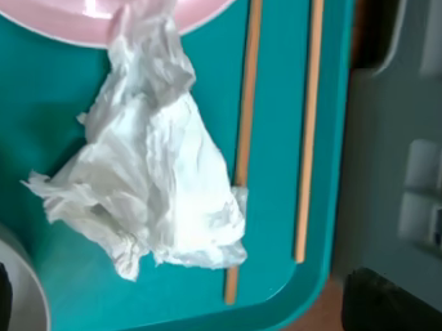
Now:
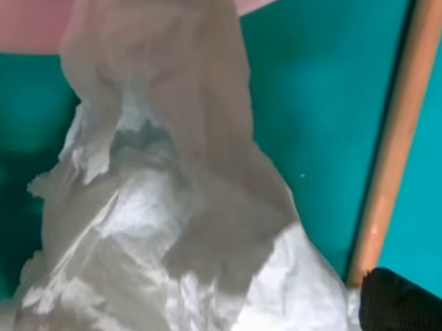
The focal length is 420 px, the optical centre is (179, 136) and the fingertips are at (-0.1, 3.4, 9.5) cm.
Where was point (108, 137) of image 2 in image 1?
[122, 88]
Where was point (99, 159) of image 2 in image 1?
[117, 96]
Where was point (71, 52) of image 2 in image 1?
[115, 46]
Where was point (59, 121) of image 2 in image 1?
[88, 87]
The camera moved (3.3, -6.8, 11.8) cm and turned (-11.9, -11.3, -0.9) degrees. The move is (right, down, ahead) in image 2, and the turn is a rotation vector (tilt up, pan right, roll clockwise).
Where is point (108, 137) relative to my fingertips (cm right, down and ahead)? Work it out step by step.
Match in image 1: (122, 88)
Lens distortion: small
Without the rotation = (122, 88) rotated by (11.9, 11.3, 0.9) degrees = (206, -4)
Shift in y = -4 - 137 = -141 px
Pixels from centre = -4 - 136 = -140 px
Depth = (focal length × move down - pixels from centre × move ahead) / shift = (420 × (-6.8) - (-140) × 11.8) / (-141) = (-2856 - (-1652)) / (-141) = -1204 / (-141) = 8.5 cm
Right of the camera = (x - centre x) × depth / focal length = (108 - 179) × 8.5 / 420 = -1.4 cm
Down from the camera = (y - centre y) × depth / focal length = (137 - 136) × 8.5 / 420 = 0.0 cm
From the fingertips = (right, down, depth) - fingertips = (-1.4, 0.0, 8.5) - (-0.1, 3.4, 9.5) = (-1.3, -3.4, -1.0) cm
If I closed now, would that point be between the fingertips? no
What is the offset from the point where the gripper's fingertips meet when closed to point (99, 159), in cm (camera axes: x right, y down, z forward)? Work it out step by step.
Match in image 1: (117, 96)
Lens distortion: small
Without the rotation = (117, 96) rotated by (11.9, 11.3, 0.9) degrees = (201, 5)
Shift in y = 5 - 159 = -154 px
Pixels from centre = 5 - 136 = -131 px
Depth = (focal length × move down - pixels from centre × move ahead) / shift = (420 × (-6.8) - (-131) × 11.8) / (-154) = (-2856 - (-1545.8)) / (-154) = -1310.2 / (-154) = 8.5 cm
Right of the camera = (x - centre x) × depth / focal length = (99 - 179) × 8.5 / 420 = -1.6 cm
Down from the camera = (y - centre y) × depth / focal length = (159 - 136) × 8.5 / 420 = 0.5 cm
From the fingertips = (right, down, depth) - fingertips = (-1.6, 0.5, 8.5) - (-0.1, 3.4, 9.5) = (-1.5, -2.9, -1.0) cm
If I closed now, would that point be between the fingertips? no
